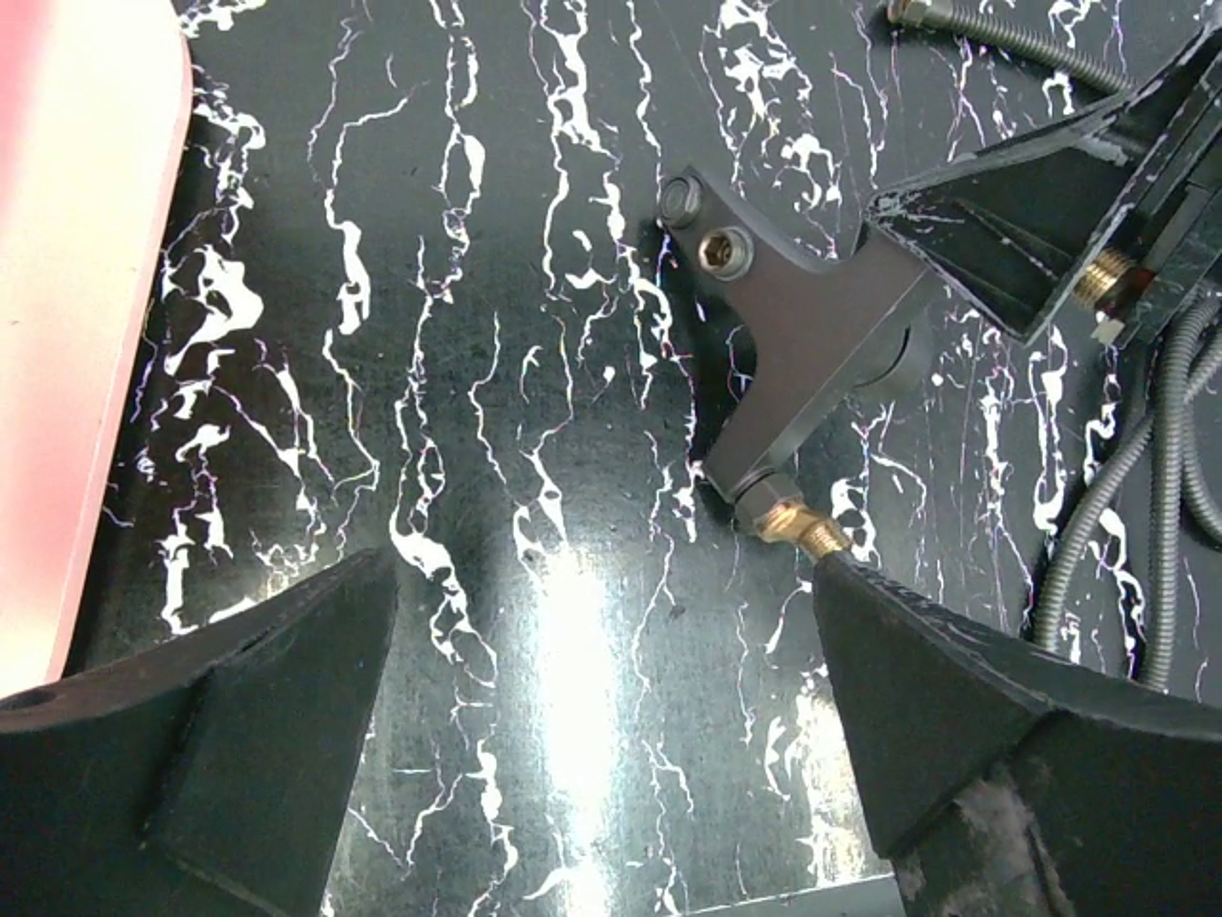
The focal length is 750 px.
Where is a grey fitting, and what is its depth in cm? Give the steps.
Location: (728, 249)
Edge pixels: (725, 228), (725, 281)
Size in pixels = 281 − 228 = 53 px
Real size ≈ 2.3 cm
Distance from the camera = focal length × real size ÷ size in pixels = 750 × 2.3 ÷ 53 = 32.5 cm
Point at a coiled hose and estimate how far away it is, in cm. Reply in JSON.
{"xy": [1072, 545], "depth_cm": 41.2}
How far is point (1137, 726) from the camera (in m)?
0.062
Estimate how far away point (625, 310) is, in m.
0.370
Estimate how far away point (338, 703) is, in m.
0.118
